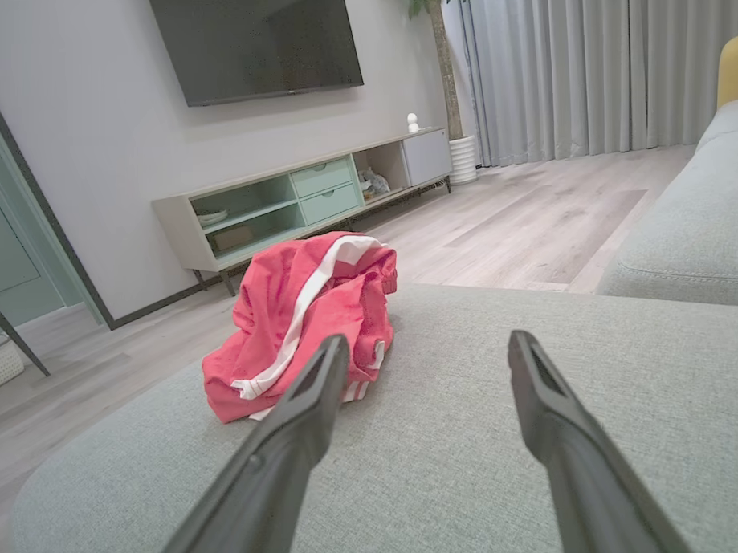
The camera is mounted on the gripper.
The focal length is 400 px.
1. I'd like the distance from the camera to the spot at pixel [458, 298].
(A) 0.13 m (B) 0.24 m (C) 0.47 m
C
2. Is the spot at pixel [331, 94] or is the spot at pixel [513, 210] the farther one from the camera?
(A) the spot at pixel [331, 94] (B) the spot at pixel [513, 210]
A
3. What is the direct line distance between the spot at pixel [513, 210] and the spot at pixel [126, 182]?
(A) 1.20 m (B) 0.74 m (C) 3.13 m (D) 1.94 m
D
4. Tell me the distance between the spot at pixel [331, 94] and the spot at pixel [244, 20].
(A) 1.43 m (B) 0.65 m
B
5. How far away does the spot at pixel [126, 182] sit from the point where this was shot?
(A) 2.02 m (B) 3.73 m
A
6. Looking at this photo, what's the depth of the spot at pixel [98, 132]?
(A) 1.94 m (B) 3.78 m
A
